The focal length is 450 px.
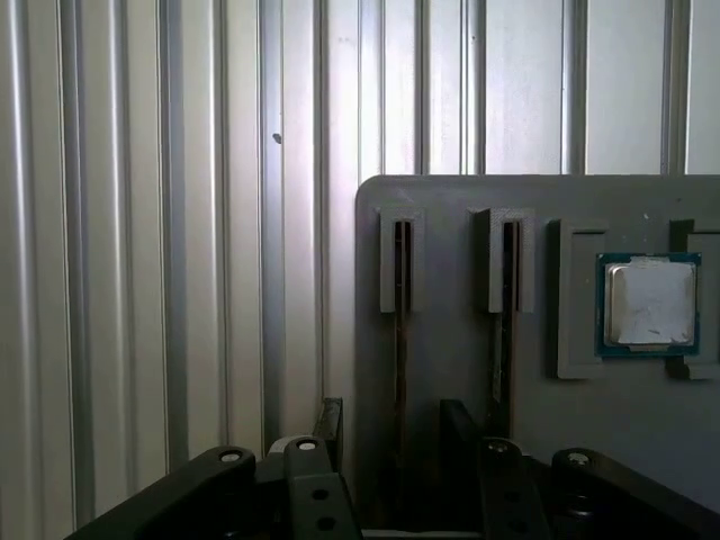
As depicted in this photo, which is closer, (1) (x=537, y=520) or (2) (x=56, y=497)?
(1) (x=537, y=520)

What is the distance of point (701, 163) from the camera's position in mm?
171

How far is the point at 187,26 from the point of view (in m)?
0.173

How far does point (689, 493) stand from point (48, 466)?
0.256m

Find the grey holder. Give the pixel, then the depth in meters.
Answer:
[450, 203], 0.167 meters

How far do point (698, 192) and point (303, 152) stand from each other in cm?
15.1

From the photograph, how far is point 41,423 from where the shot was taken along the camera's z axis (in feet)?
0.591

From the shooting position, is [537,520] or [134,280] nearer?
[537,520]

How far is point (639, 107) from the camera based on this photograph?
172 millimetres

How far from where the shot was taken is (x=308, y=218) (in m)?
0.175

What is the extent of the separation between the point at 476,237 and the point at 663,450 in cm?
11.0

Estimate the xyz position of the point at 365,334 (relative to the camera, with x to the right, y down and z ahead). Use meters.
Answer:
(0.002, 0.023, 0.170)

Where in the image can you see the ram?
(402, 339)

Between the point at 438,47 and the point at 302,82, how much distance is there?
5.5 cm

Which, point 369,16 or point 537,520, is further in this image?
point 369,16

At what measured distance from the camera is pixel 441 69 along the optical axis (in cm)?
17.2

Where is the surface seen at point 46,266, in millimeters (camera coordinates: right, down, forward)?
(-127, -4, 177)

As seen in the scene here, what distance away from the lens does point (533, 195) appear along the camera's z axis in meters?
0.166

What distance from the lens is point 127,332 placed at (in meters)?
0.178
